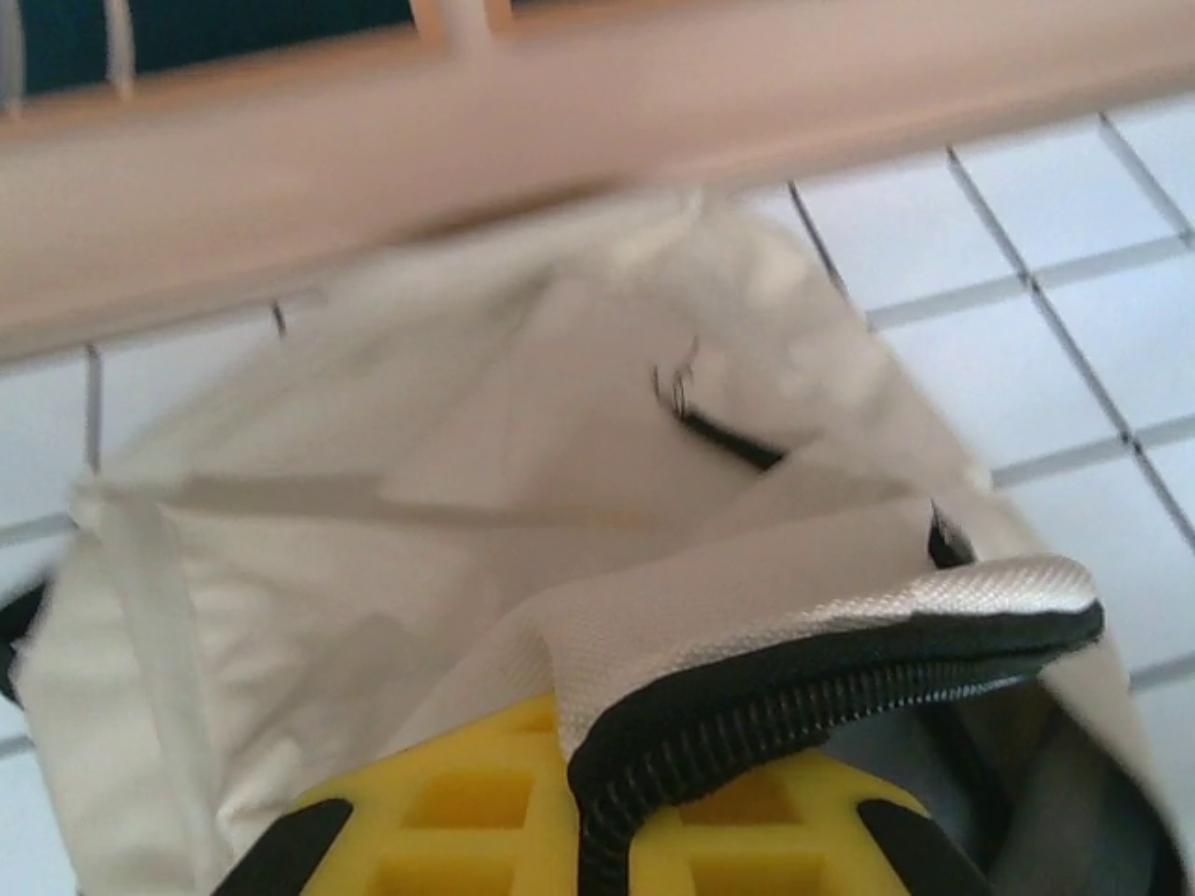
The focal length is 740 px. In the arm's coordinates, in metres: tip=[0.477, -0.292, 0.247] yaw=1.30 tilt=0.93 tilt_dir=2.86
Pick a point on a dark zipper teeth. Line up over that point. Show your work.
Dark zipper teeth: at (781, 719)
Going straight down, the gripper lands at: (597, 792)
Offset right in the image ≈ 0.016 m
Offset up in the image ≈ -0.004 m
Image right, in the arm's axes = (cos(yaw), sin(yaw)) = (cos(1.30), sin(1.30)) = (0.267, 0.964)
Image up, in the arm's axes = (-sin(yaw), cos(yaw)) = (-0.964, 0.267)
Move = offset right × image right + offset up × image up = 0.016 × (0.267, 0.964) + (-0.004) × (-0.964, 0.267) = (0.008, 0.014) m
Goal = tip + move = (0.477, -0.292) + (0.008, 0.014) = (0.485, -0.278) m
Length of the move = √(0.008² + 0.014²) = 0.016 m
Lined up already (within 0.02 m)? 0.016 < 0.02, so yes
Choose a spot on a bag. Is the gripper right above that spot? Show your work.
Bag: at (441, 514)
Going straight down, the gripper lands at: (597, 792)
Offset right in the image ≈ -0.072 m
Offset up in the image ≈ 0.118 m
Image right, in the arm's axes = (cos(yaw), sin(yaw)) = (cos(1.30), sin(1.30)) = (0.267, 0.964)
Image up, in the arm's axes = (-sin(yaw), cos(yaw)) = (-0.964, 0.267)
Move = offset right × image right + offset up × image up = -0.072 × (0.267, 0.964) + 0.118 × (-0.964, 0.267) = (-0.133, -0.038) m
Goal = tip + move = (0.477, -0.292) + (-0.133, -0.038) = (0.344, -0.330) m
Length of the move = √((-0.133)² + (-0.038)²) = 0.138 m
Lined up (within 0.02 m)? 0.138 ≥ 0.02, so no
